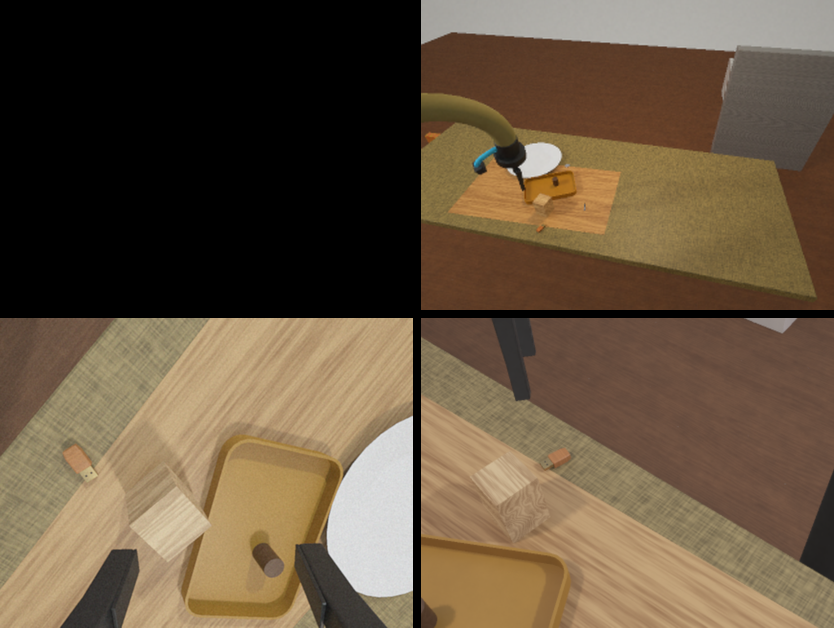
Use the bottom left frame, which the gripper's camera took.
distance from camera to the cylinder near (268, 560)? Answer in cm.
35.2 centimetres
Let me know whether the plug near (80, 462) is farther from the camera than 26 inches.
no
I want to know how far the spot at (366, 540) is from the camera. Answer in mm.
421 millimetres
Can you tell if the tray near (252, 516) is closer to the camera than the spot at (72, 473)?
no
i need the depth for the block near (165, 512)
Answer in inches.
10.5 inches
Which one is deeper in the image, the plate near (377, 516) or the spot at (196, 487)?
the plate near (377, 516)
